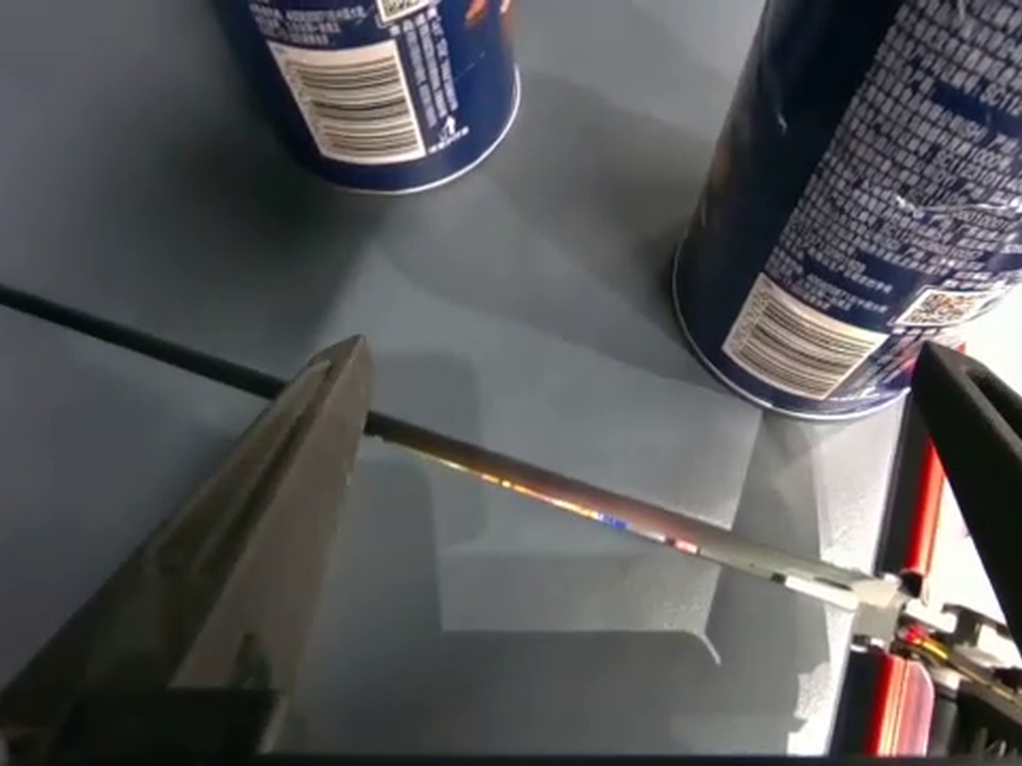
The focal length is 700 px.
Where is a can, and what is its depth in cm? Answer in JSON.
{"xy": [386, 77], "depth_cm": 14.9}
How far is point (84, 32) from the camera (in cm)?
20.2
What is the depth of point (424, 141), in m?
0.169
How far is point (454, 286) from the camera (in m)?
0.178
